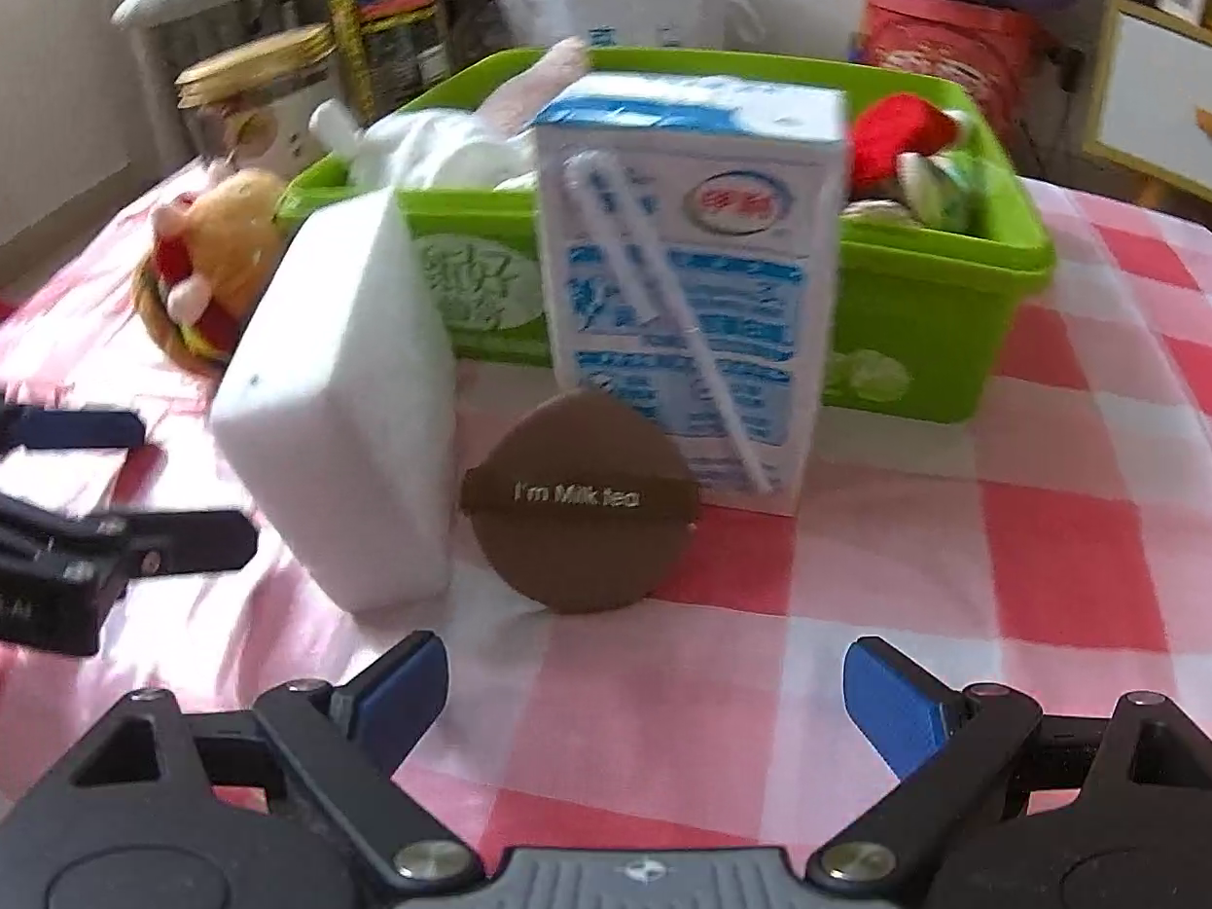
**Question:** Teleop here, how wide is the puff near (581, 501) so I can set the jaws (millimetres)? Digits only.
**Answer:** 53

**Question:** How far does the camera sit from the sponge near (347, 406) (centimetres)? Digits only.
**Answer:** 13.3

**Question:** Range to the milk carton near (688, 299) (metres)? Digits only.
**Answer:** 0.156

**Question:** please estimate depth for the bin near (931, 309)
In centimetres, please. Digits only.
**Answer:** 18.9

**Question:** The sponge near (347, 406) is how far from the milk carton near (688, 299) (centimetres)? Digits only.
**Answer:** 7.5

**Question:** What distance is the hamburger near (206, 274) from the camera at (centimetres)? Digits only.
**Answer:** 21.4

